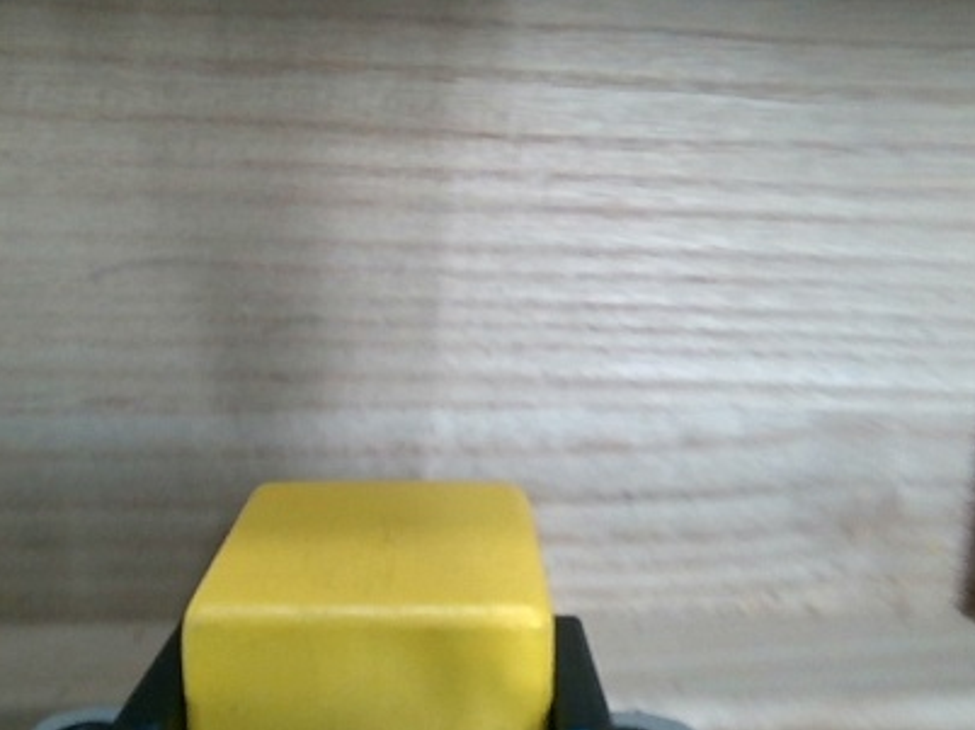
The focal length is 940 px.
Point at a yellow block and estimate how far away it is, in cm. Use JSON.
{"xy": [365, 619], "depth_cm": 12.4}
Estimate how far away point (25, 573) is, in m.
0.224
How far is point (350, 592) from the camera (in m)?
0.130
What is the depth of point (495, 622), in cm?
12.5
